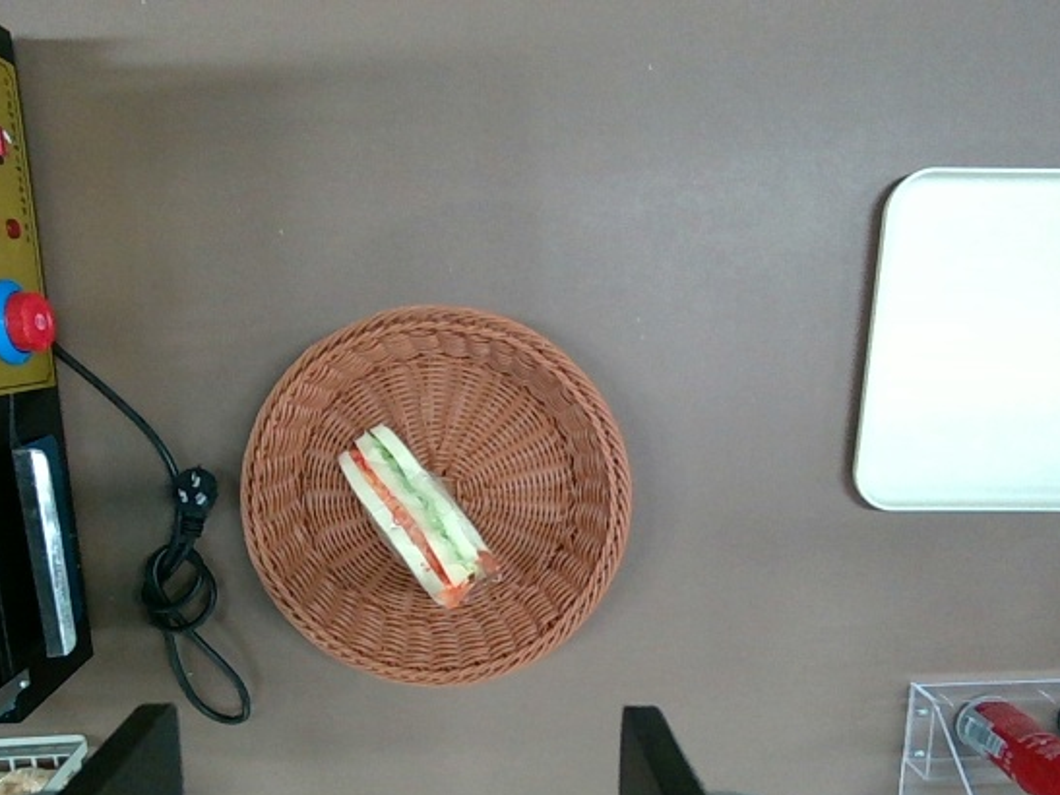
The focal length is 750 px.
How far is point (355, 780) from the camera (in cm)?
67.0
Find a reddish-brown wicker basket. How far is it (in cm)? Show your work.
Pixel: (493, 408)
Edge pixels: (243, 495), (628, 495)
Size in pixels = 628 - 243 = 385 px
True size: about 28.8 cm
Distance = focal length * true size / size in pixels = 750 * 28.8 / 385 = 56.1 cm
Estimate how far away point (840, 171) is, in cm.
57.0
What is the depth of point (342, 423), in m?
0.593
